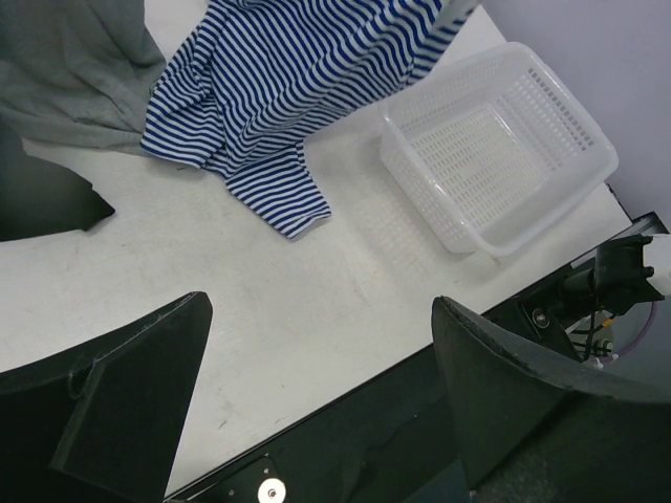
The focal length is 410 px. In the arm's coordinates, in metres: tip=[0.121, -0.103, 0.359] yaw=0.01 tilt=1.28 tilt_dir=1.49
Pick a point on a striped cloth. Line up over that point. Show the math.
Striped cloth: at (266, 72)
Where the gripper would land: (235, 381)
Gap right in the image ≈ -0.009 m (measured in the arm's xy plane; from this camera angle, the point appears right of the landing spot)
Gap up in the image ≈ 0.331 m
Image right, in the arm's axes = (cos(yaw), sin(yaw)) = (cos(0.01), sin(0.01)) = (1.000, 0.010)
Image up, in the arm's axes = (-sin(yaw), cos(yaw)) = (-0.010, 1.000)
Move = gap right × image right + gap up × image up = -0.009 × (1.000, 0.010) + 0.331 × (-0.010, 1.000) = (-0.012, 0.331) m
Target = tip + move = (0.121, -0.103) + (-0.012, 0.331) = (0.109, 0.228) m
Length of the move = √((-0.012)² + 0.331²) = 0.331 m
Lined up before the move (within 0.02 m)? 0.331 ≥ 0.02, so no
